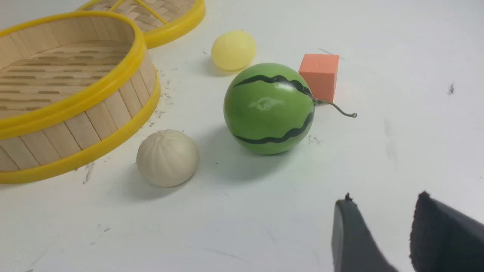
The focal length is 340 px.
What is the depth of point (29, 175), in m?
0.311
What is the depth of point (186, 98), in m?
0.382
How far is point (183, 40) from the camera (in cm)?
47.8
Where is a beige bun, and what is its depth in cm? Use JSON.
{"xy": [167, 157], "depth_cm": 27.1}
